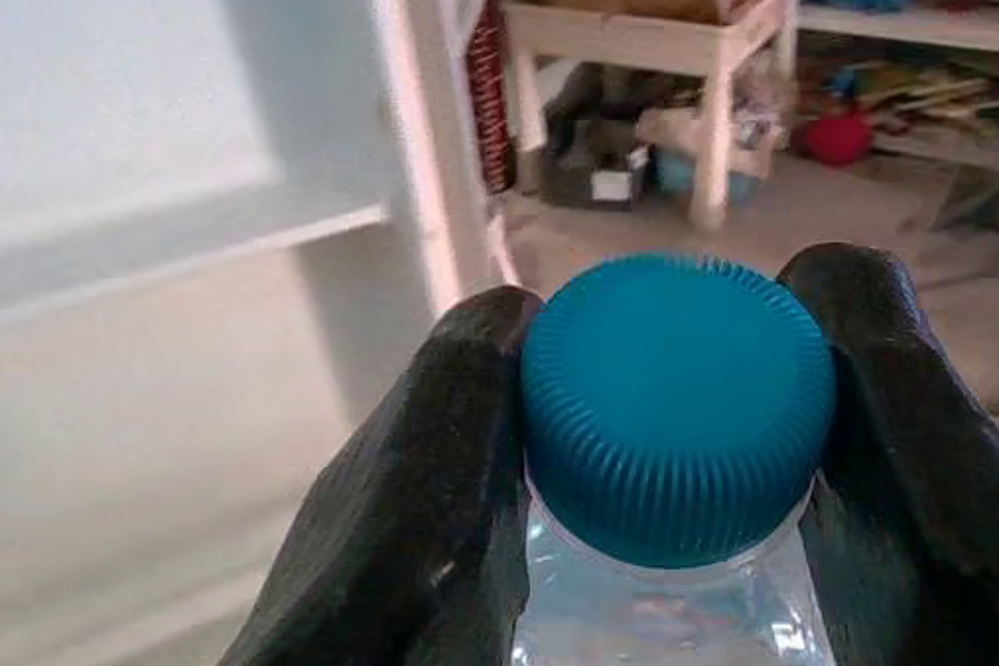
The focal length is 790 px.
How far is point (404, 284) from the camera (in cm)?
45.2
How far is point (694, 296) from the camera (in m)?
0.081
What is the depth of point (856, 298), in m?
0.079
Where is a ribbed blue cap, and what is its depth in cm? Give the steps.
Position in the image: (676, 375)
Edges: (678, 259), (678, 566)
Span in pixels = 566 - 259 = 307 px
Real span ~ 3.1 cm
Depth = focal length * real span / span in pixels = 790 * 3.1 / 307 = 8.0 cm
